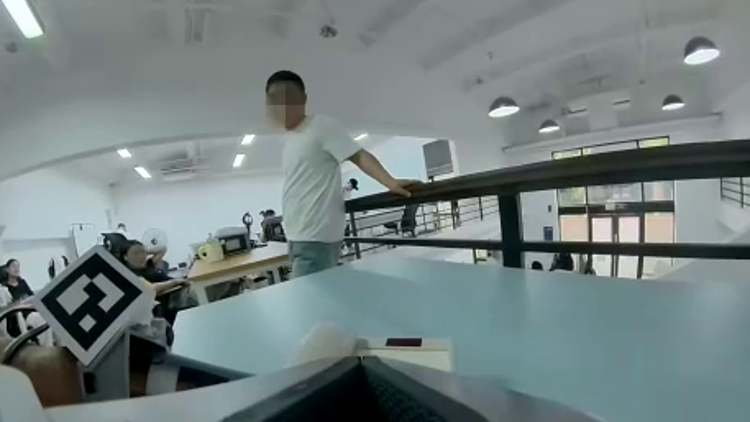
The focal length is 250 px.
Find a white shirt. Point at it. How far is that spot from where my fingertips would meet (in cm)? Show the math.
Where the fingertips would meet: pixel (353, 351), depth ≈ 10.7 cm
White shirt: pixel (314, 148), depth ≈ 118.5 cm
Forward = object depth − fingertip depth = 118.5 − 10.7 = 107.8 cm
Right of the fingertips ≈ -26.5 cm
Down from the fingertips ≈ -48.5 cm
Distance = √(forward² + right² + down²) = √(107.8² + (-26.5)² + (-48.5)²) = 121.1 cm
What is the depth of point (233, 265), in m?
1.392
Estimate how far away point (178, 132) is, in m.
2.463
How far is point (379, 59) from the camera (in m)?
3.750
